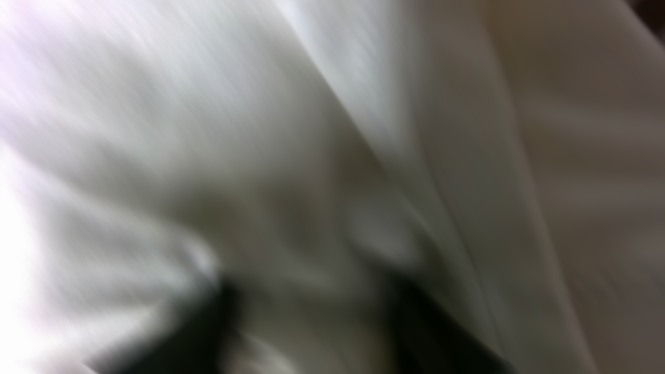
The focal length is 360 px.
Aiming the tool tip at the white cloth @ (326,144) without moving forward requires 0.2 inches to the right and 1.6 inches up.
